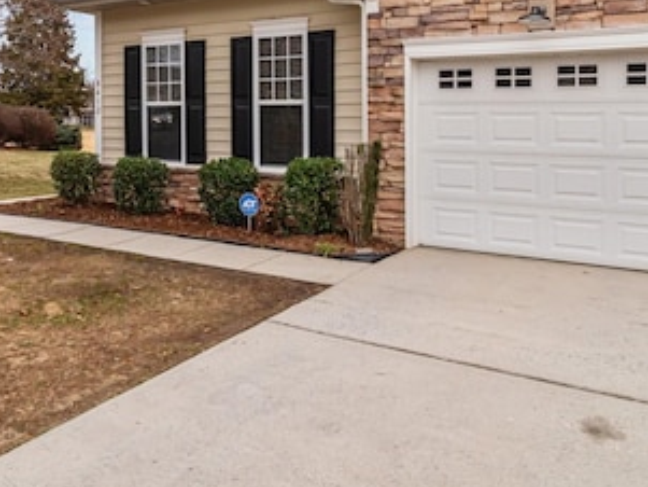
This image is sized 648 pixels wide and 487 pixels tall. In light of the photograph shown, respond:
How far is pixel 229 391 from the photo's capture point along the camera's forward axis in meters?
3.83

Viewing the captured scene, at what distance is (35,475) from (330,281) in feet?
12.2

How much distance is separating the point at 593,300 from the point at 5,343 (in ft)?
15.1

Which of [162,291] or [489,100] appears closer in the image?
[162,291]

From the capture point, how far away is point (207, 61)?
896 centimetres

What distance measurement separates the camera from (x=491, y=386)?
407 centimetres

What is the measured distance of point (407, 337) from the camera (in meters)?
4.86

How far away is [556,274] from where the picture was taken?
6.71m

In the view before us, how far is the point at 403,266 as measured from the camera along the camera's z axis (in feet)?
22.7

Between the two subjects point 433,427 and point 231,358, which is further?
point 231,358

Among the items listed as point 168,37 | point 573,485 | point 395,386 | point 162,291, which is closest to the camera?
point 573,485

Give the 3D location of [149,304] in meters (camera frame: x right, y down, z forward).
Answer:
(-1.45, 0.50, 5.43)

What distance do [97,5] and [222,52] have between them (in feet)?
7.33

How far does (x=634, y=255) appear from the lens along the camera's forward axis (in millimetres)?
6951

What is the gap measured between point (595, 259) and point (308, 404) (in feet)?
14.4

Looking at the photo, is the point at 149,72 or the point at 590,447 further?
the point at 149,72

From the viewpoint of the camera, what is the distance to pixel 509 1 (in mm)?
6935

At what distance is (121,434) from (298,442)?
856 millimetres

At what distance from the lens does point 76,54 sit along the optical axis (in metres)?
31.6

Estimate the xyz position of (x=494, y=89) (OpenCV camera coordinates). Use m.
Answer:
(1.78, -1.67, 7.27)

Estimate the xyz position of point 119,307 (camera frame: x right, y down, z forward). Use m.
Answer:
(-1.67, 0.51, 5.34)

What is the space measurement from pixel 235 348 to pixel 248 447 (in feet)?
4.34

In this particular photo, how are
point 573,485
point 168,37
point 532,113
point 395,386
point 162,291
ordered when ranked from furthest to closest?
point 168,37
point 532,113
point 162,291
point 395,386
point 573,485
